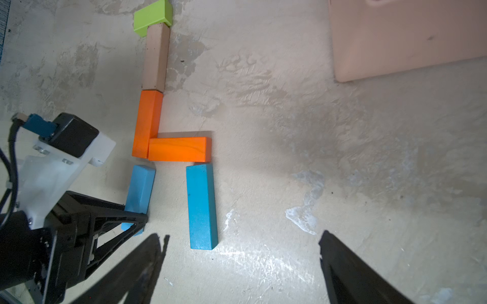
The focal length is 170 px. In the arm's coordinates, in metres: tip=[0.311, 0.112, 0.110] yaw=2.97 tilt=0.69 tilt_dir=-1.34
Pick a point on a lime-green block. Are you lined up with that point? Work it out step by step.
Lime-green block: pixel (156, 13)
Going straight down, the gripper lands at: (269, 216)
Gap right in the picture: about -0.156 m
Gap up in the picture: about 0.261 m
Picture right, in the arm's axes = (cos(yaw), sin(yaw)) = (cos(2.97), sin(2.97)) = (-0.985, 0.171)
Picture up, in the arm's axes = (-sin(yaw), cos(yaw)) = (-0.171, -0.985)
Move = gap right * picture right + gap up * picture up = -0.156 * (-0.985, 0.171) + 0.261 * (-0.171, -0.985) = (0.109, -0.284) m
New position = tip + move = (0.311, 0.112) + (0.109, -0.284) = (0.420, -0.172) m
Length of the move = sqrt(0.109^2 + (-0.284)^2) = 0.304 m
Lined up (within 0.02 m)? 0.304 >= 0.02, so no
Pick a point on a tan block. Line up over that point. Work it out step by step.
Tan block: pixel (158, 31)
Going straight down, the gripper lands at: (269, 216)
Gap right in the picture: about -0.151 m
Gap up in the picture: about 0.235 m
Picture right, in the arm's axes = (cos(yaw), sin(yaw)) = (cos(2.97), sin(2.97)) = (-0.985, 0.171)
Picture up, in the arm's axes = (-sin(yaw), cos(yaw)) = (-0.171, -0.985)
Move = gap right * picture right + gap up * picture up = -0.151 * (-0.985, 0.171) + 0.235 * (-0.171, -0.985) = (0.109, -0.257) m
New position = tip + move = (0.311, 0.112) + (0.109, -0.257) = (0.420, -0.145) m
Length of the move = sqrt(0.109^2 + (-0.257)^2) = 0.279 m
Lined up before moving (within 0.02 m)? 0.279 >= 0.02, so no
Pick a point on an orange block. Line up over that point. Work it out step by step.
Orange block: pixel (151, 97)
Going straight down, the gripper lands at: (269, 216)
Gap right in the picture: about -0.160 m
Gap up in the picture: about 0.142 m
Picture right, in the arm's axes = (cos(yaw), sin(yaw)) = (cos(2.97), sin(2.97)) = (-0.985, 0.171)
Picture up, in the arm's axes = (-sin(yaw), cos(yaw)) = (-0.171, -0.985)
Move = gap right * picture right + gap up * picture up = -0.160 * (-0.985, 0.171) + 0.142 * (-0.171, -0.985) = (0.133, -0.167) m
New position = tip + move = (0.311, 0.112) + (0.133, -0.167) = (0.444, -0.055) m
Length of the move = sqrt(0.133^2 + (-0.167)^2) = 0.213 m
Lined up before moving (within 0.02 m)? 0.213 >= 0.02, so no
